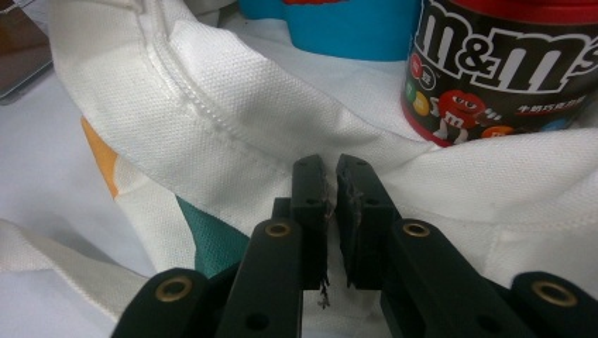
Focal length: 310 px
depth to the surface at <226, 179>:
10 cm.
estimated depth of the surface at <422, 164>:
10 cm.
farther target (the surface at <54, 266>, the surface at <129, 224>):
The surface at <129, 224>.
